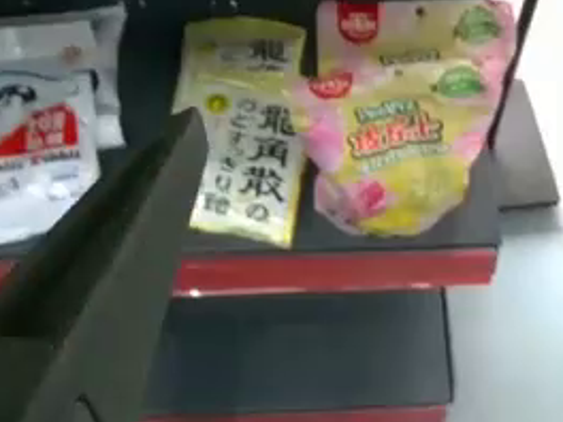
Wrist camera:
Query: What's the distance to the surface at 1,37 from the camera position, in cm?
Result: Close to 72cm.
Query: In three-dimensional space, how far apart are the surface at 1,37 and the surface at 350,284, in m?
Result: Just about 0.41m.
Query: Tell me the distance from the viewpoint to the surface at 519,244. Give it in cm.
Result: 114cm or so.
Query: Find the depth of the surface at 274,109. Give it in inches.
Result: Somewhere near 28in.
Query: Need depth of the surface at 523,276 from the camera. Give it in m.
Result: Depth: 1.12m.
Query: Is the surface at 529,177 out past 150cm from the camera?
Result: no
